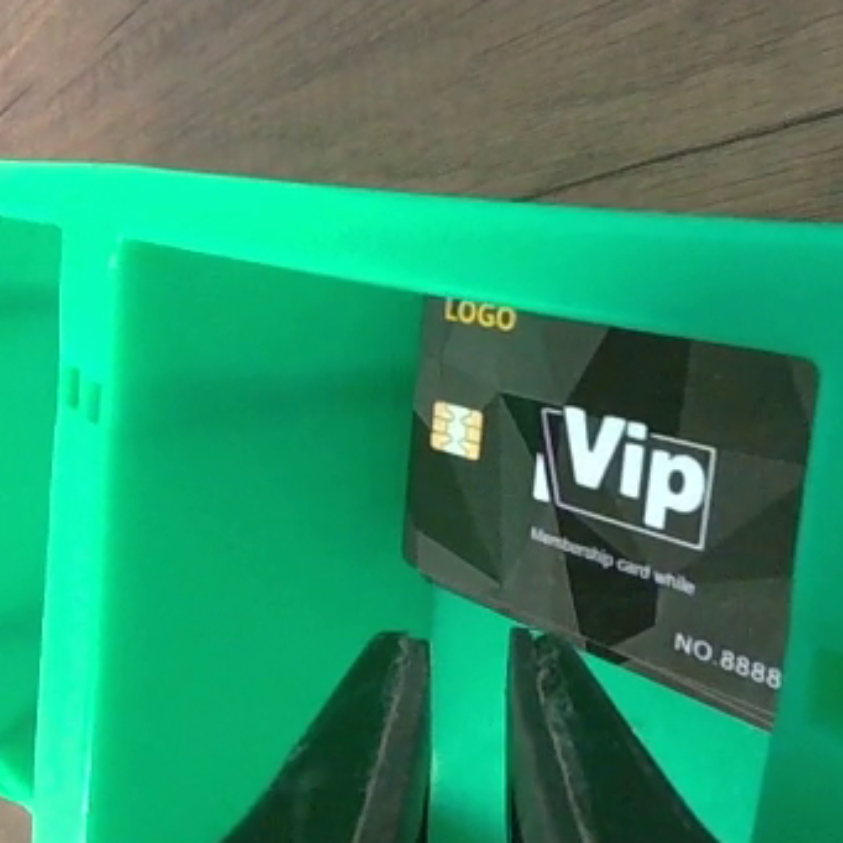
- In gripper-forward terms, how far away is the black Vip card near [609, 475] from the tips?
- 52mm
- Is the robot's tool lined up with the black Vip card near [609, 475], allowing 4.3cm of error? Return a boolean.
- true
